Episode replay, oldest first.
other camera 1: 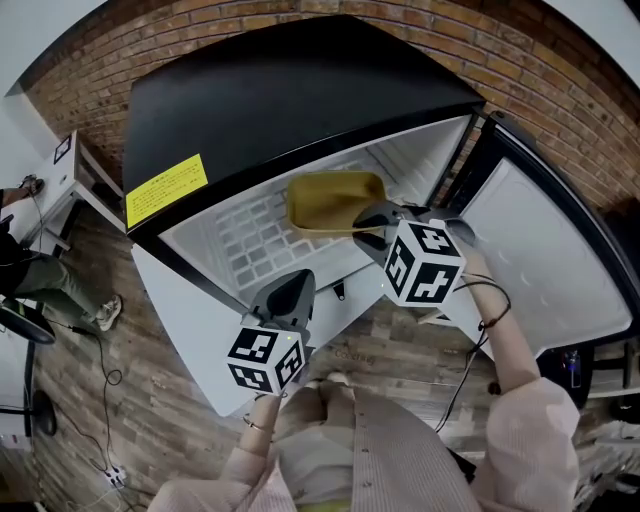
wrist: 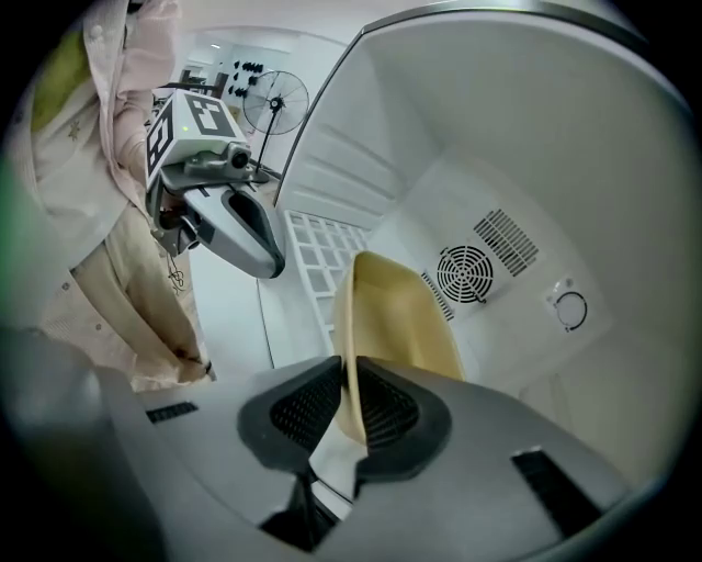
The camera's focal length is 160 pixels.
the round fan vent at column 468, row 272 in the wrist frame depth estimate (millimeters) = 204
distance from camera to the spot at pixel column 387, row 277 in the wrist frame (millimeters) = 178
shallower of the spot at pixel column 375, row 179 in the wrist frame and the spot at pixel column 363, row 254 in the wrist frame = spot at pixel column 363, row 254 in the wrist frame
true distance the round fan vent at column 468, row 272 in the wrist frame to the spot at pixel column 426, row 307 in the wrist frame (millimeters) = 99
